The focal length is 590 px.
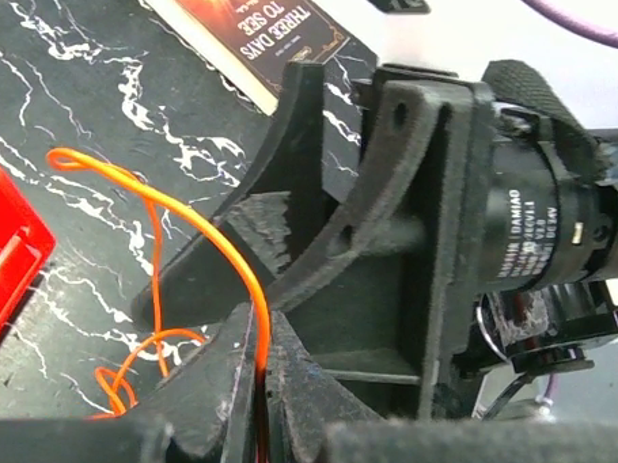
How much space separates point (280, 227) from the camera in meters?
0.228

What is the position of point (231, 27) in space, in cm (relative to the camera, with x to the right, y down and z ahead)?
(-6.8, -17.7, 51.3)

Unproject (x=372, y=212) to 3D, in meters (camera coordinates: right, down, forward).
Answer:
(0.015, -0.004, 0.144)

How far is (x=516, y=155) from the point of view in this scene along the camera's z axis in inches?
7.19

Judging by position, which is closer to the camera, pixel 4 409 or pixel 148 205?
pixel 4 409

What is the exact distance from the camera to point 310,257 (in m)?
0.156

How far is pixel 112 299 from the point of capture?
0.380 metres

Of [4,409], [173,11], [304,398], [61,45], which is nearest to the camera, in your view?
[304,398]

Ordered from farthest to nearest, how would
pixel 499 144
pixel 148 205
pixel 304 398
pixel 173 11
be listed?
pixel 173 11 > pixel 148 205 > pixel 499 144 > pixel 304 398

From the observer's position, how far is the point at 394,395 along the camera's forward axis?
166 millimetres

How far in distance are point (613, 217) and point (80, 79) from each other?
37.7 cm

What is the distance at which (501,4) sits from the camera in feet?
0.566

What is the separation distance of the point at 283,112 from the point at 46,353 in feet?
0.749

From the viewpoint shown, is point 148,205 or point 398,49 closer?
point 398,49

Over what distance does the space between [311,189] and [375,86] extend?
0.178 feet

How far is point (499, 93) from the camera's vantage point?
0.566 feet

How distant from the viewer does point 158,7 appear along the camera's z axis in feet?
1.619

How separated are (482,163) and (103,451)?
4.95 inches

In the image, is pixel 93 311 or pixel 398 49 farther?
pixel 93 311

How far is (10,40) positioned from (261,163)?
11.92 inches

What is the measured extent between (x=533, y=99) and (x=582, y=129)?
1.8 centimetres

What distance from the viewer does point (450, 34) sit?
6.88 inches

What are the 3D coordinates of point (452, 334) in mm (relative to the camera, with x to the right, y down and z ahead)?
(39, 29, 165)
